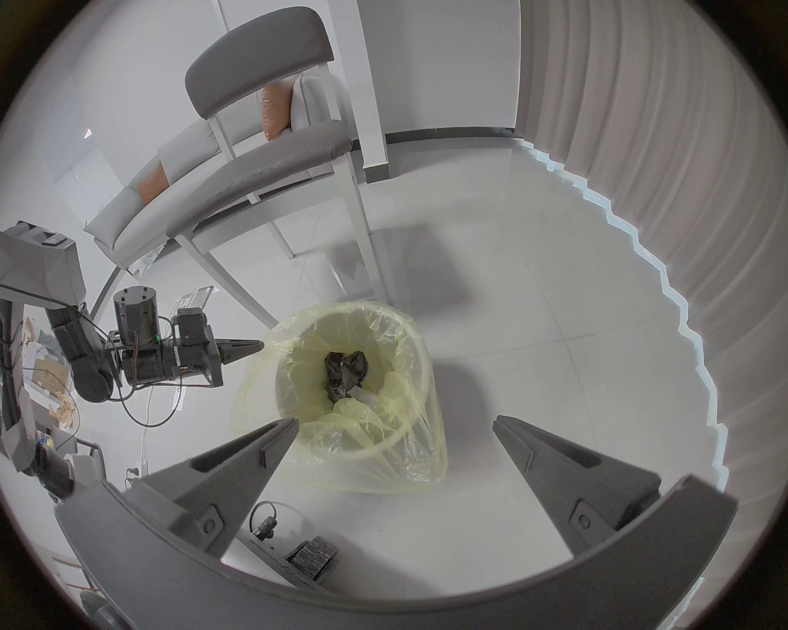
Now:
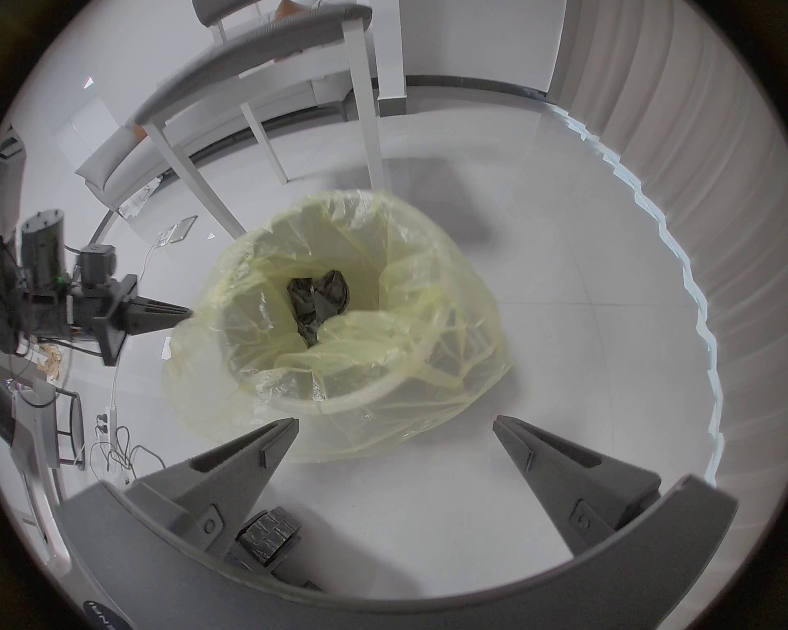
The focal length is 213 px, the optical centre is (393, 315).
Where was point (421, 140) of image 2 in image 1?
[405, 207]
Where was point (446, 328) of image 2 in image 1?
[425, 404]
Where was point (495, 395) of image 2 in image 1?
[485, 431]
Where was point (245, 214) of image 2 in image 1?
[260, 289]
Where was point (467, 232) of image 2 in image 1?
[451, 295]
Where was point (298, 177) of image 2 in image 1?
[302, 251]
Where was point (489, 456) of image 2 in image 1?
[485, 480]
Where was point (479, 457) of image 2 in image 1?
[477, 482]
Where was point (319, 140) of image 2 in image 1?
[316, 212]
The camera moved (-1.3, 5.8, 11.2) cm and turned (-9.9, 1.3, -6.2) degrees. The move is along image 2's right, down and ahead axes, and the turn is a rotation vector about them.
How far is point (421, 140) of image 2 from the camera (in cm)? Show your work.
Same point in image 1: (405, 207)
Lens distortion: too large to triangulate
Depth: about 67.9 cm
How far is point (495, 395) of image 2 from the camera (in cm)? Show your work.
Same point in image 1: (485, 431)
Lens distortion: too large to triangulate
Depth: about 34.2 cm
